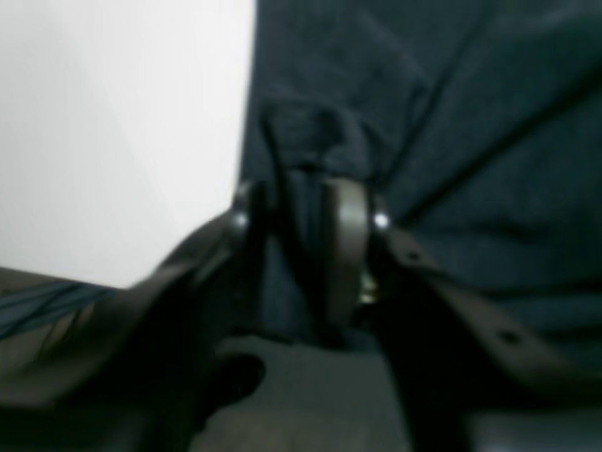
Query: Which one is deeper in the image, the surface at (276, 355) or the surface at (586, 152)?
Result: the surface at (276, 355)
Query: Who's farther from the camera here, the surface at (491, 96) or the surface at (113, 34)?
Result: The surface at (113, 34), I'd say.
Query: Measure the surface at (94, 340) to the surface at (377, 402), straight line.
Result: My estimate is 96.5 cm.
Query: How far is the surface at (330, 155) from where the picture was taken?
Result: Estimated at 13.9 cm.
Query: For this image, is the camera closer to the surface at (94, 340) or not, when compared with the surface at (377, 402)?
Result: yes
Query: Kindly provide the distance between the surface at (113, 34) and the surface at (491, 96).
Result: roughly 17.4 cm
